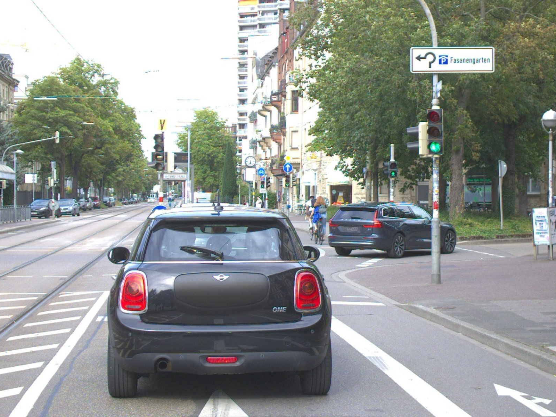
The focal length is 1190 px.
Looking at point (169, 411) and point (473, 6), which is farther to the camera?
point (473, 6)

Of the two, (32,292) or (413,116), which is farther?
(413,116)

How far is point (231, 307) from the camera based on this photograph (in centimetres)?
838

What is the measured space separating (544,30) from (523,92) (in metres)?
3.14

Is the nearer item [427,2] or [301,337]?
[301,337]

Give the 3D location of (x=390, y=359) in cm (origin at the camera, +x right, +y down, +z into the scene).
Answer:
(109, 145, 1149)

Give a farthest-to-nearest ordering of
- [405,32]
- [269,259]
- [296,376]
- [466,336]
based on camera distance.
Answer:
[405,32]
[466,336]
[269,259]
[296,376]

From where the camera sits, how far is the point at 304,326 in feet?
27.6

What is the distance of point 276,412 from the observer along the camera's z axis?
8.62 metres

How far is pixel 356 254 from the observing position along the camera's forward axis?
32.2 meters

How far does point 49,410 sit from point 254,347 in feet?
5.16

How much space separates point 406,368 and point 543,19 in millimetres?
36152

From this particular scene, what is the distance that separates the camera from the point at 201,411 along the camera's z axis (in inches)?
340

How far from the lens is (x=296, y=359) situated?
8.25 meters

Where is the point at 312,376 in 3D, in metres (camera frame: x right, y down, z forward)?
(0.24, 1.18, 8.39)

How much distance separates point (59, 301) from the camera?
17661 millimetres

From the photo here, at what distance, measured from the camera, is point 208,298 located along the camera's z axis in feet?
27.6

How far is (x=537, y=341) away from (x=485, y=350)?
0.55 m

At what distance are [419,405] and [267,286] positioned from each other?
5.03 feet

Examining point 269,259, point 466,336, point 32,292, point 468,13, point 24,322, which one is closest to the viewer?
point 269,259

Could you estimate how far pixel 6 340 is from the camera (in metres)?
13.4

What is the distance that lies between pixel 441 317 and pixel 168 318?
25.3 ft

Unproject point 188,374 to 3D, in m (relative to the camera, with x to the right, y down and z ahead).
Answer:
(-0.62, 1.14, 8.27)
